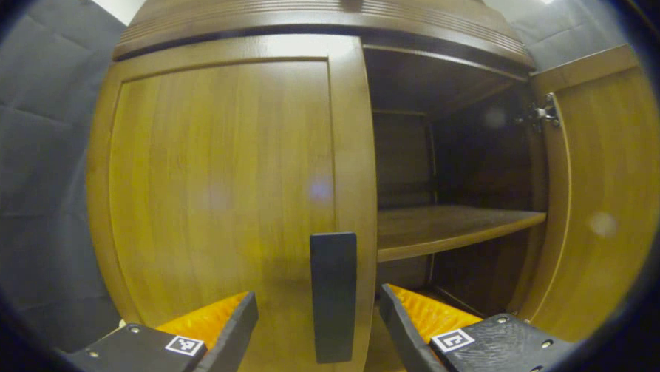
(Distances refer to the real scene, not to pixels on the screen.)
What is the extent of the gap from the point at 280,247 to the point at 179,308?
127 mm

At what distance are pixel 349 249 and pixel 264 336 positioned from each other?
0.136 meters

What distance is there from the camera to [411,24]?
0.629ft

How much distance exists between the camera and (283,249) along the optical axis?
0.586 feet

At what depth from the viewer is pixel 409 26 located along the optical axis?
7.54 inches

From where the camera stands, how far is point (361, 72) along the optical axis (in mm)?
189

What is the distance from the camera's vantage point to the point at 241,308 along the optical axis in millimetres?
125

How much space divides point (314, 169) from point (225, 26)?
0.616 ft

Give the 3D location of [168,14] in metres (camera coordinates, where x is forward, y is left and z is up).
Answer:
(0.155, 0.185, 0.228)

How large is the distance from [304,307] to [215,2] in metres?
0.370

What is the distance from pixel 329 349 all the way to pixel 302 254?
0.332 ft

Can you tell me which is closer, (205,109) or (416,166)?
(205,109)

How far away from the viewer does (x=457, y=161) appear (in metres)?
0.433

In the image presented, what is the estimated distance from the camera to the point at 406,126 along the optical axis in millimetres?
445

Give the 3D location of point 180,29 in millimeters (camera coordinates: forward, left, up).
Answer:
(159, 154, 186)

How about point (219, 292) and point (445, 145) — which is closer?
point (219, 292)

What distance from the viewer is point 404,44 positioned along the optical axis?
0.202 m

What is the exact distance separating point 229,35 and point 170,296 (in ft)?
0.967

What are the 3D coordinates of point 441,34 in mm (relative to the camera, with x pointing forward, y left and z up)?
(196, -135, 192)

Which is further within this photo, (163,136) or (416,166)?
(416,166)

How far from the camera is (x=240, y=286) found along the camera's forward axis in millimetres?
172
